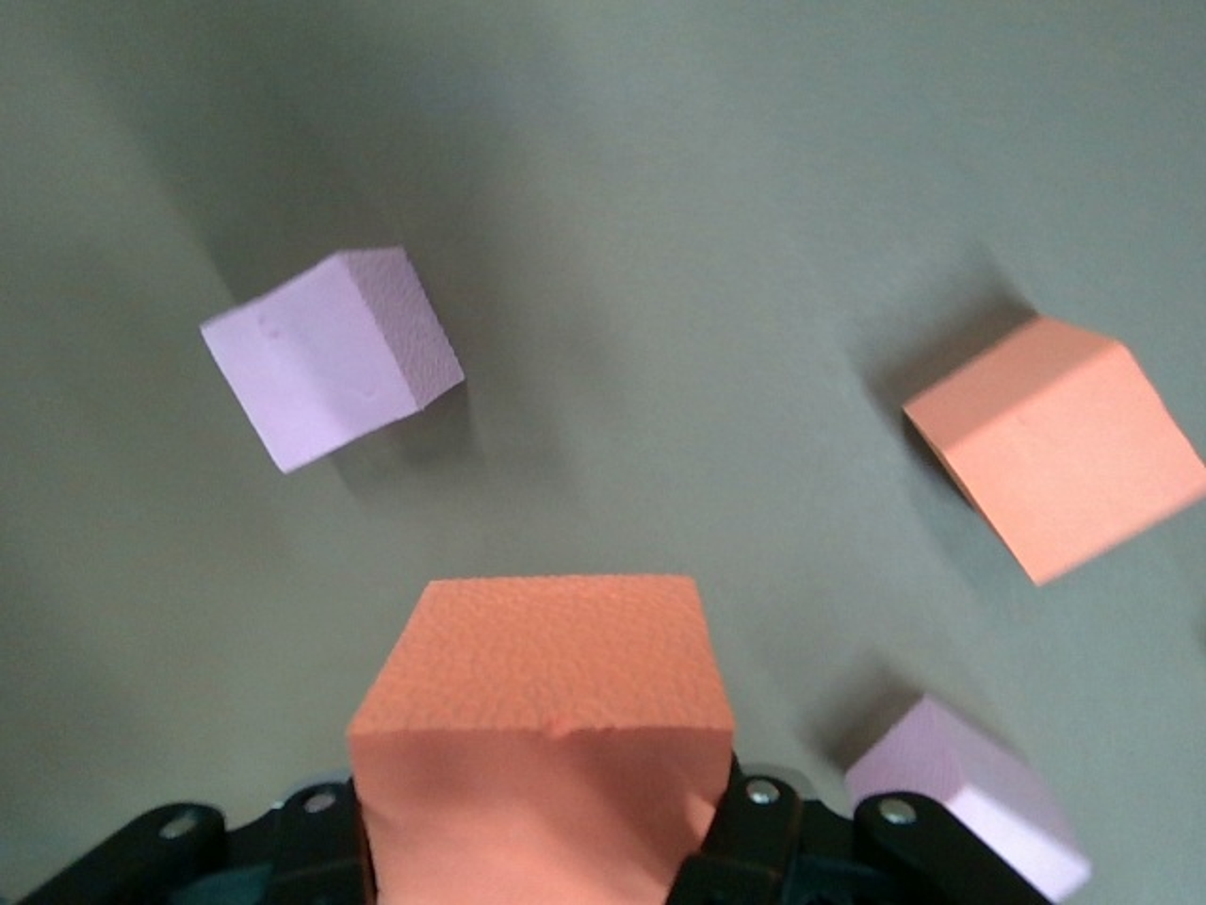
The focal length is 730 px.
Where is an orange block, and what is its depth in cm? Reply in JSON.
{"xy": [541, 726], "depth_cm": 11.1}
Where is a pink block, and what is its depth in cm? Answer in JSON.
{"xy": [342, 353], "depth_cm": 26.0}
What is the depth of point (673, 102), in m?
0.273
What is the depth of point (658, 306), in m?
0.297
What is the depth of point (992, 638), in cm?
32.2
